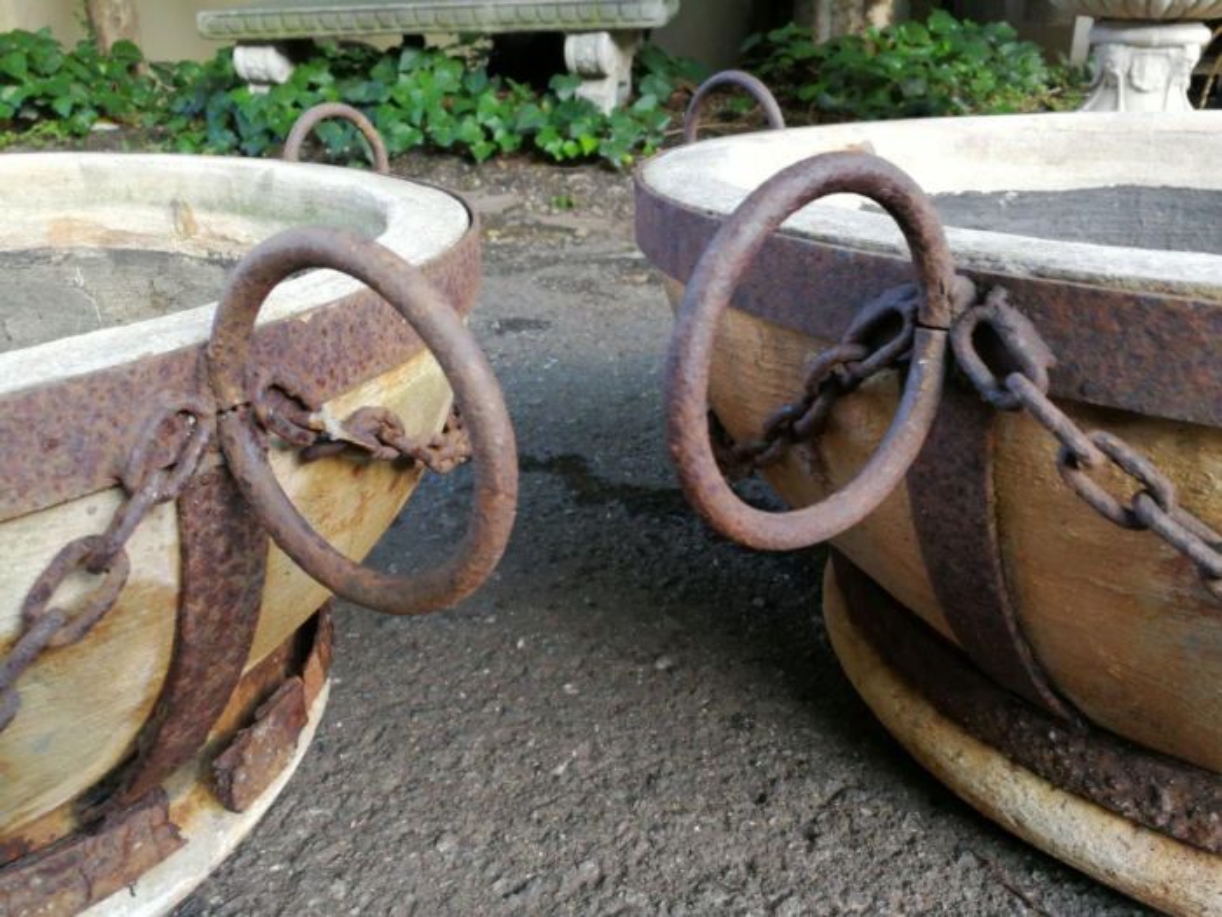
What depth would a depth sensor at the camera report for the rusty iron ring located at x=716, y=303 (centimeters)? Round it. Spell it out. eighty-six centimetres
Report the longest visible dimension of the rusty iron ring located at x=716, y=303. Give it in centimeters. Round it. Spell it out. nineteen centimetres
